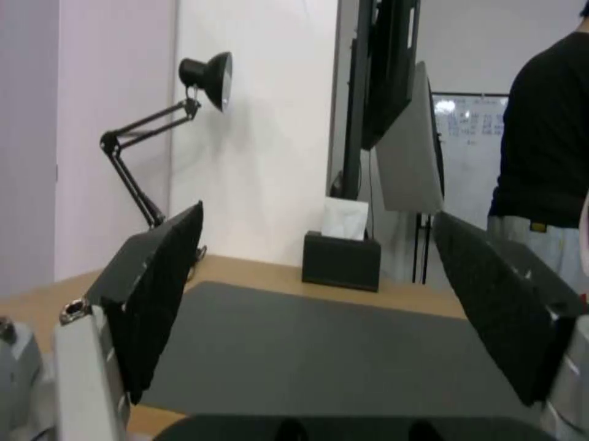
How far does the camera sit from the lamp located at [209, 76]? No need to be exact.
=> 32 in
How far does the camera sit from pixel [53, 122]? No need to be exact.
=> 40 in
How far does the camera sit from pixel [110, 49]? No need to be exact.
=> 39 in
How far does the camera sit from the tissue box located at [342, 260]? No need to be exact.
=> 31 in
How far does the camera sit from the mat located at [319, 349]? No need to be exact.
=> 18 in
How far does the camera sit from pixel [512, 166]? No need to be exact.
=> 50 in
